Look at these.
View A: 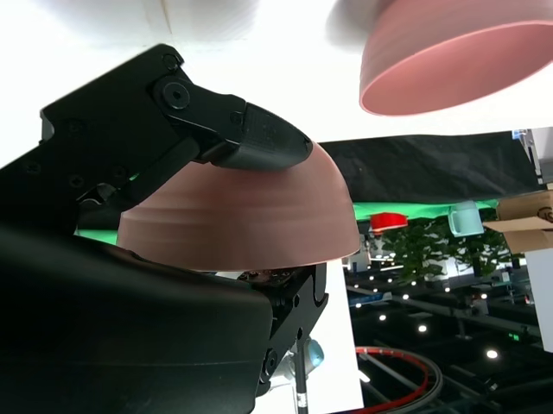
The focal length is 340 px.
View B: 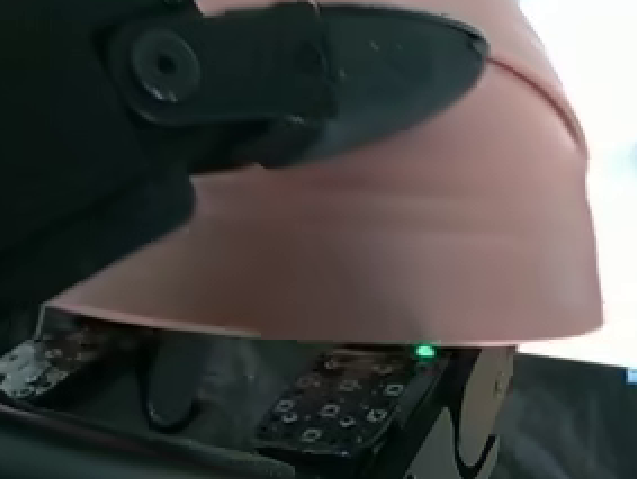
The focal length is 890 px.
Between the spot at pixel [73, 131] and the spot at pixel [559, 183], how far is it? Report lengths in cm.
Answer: 8.8 cm.
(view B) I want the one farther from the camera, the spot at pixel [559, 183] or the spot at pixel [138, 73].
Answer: The spot at pixel [559, 183].
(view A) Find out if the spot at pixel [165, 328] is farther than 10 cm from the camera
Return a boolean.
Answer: False
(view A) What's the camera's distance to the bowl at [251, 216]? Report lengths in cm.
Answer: 12.0 cm.
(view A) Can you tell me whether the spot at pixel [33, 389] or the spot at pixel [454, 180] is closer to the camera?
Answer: The spot at pixel [33, 389].
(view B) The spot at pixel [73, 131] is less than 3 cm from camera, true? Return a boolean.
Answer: False
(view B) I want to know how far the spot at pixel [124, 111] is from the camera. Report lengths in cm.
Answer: 8.7 cm.
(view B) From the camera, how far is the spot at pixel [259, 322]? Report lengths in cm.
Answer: 12.2 cm.
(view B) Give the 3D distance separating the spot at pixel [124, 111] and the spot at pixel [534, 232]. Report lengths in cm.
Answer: 7.4 cm.
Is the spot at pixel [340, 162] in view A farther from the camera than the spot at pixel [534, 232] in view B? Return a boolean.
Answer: True
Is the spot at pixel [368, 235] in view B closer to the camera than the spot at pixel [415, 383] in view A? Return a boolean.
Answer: True
